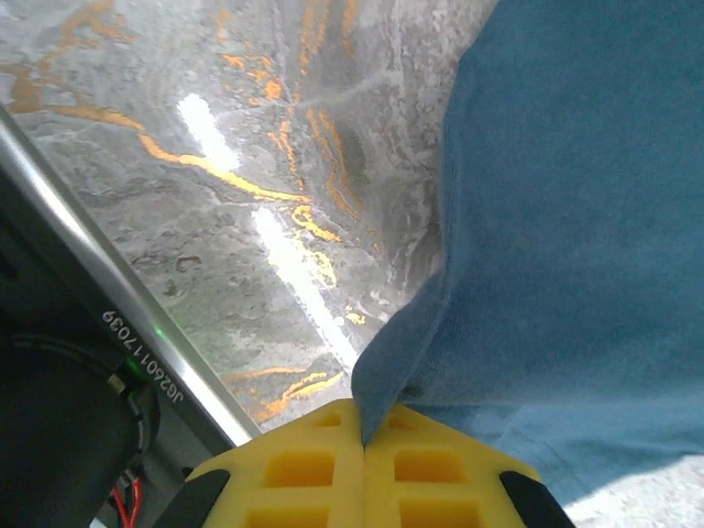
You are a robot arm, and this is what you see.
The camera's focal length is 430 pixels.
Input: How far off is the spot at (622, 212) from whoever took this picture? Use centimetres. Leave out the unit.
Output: 13.4
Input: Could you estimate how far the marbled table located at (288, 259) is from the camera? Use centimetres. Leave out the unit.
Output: 14.4
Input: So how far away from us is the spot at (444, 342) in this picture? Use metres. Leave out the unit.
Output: 0.143
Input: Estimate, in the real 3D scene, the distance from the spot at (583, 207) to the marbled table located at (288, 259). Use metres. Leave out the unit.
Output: 0.095
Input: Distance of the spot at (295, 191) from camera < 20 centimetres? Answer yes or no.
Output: Yes
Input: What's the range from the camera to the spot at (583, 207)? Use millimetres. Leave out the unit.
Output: 133
